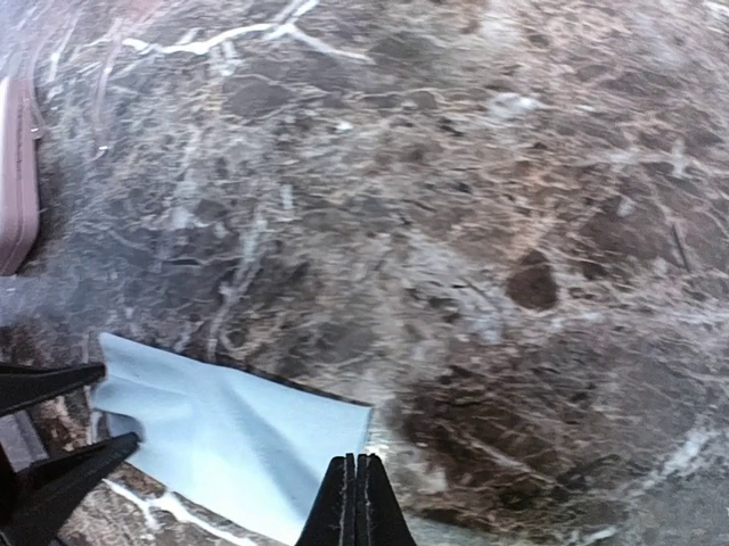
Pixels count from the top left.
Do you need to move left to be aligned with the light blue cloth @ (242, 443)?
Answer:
yep
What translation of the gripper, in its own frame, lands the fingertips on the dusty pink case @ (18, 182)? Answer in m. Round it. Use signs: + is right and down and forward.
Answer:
-0.22, -0.06, 0.13
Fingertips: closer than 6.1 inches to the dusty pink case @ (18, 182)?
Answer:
nope
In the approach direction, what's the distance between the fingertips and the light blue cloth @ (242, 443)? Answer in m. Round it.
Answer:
0.03
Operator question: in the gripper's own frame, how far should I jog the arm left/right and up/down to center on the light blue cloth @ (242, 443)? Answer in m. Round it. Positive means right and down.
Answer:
-0.04, 0.03
